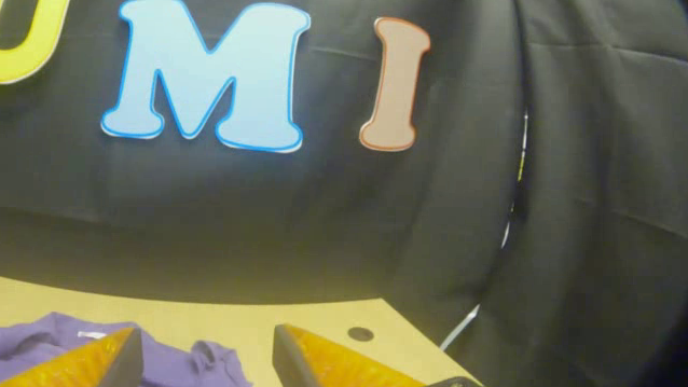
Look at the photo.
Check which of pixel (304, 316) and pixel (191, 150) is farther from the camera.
pixel (304, 316)
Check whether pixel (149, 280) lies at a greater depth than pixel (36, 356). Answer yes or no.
Yes.
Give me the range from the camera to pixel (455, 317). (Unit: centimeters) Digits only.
87.6
